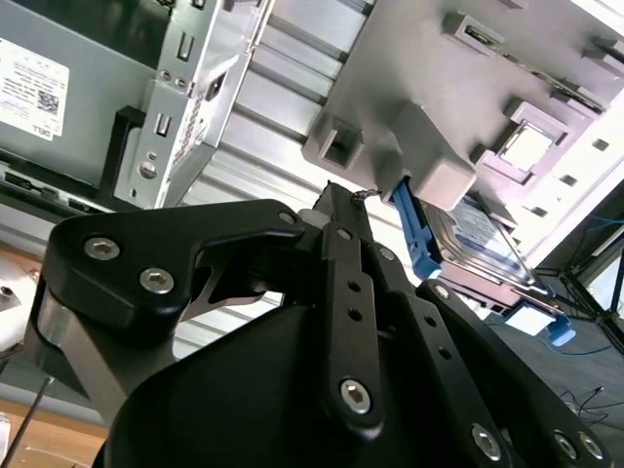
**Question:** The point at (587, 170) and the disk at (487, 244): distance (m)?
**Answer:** approx. 0.169 m

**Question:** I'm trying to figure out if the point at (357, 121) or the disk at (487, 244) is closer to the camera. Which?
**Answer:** the disk at (487, 244)

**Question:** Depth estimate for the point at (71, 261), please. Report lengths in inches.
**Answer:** approx. 2.7 in

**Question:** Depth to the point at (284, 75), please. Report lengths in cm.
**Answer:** approx. 33.1 cm

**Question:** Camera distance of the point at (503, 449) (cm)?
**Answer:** approx. 6.5 cm

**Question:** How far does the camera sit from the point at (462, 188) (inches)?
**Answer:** approx. 8.8 in

